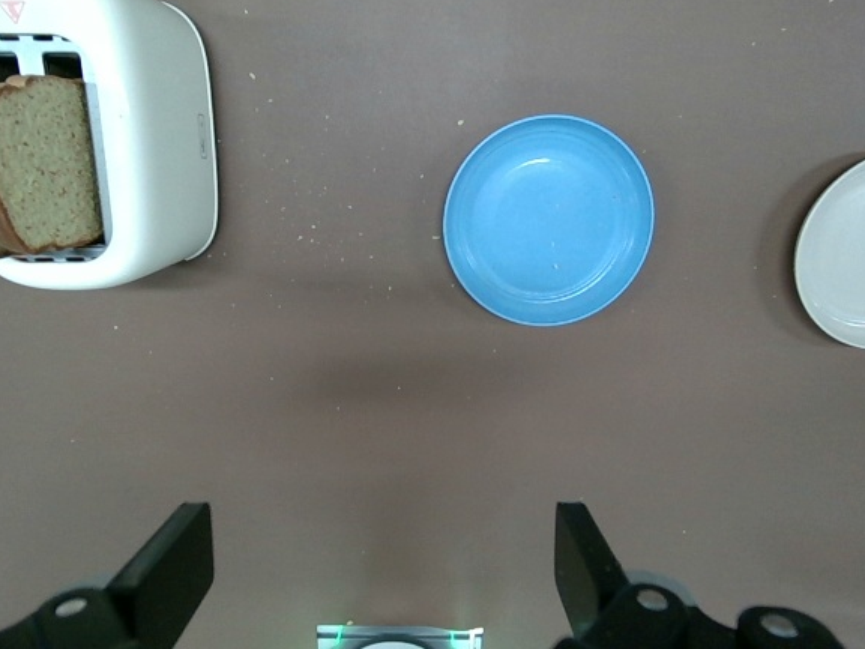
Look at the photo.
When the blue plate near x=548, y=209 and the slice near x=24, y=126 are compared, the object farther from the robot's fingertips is the blue plate.
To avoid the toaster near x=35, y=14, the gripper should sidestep right.
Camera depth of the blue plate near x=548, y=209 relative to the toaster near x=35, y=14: farther.
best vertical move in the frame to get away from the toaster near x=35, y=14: down
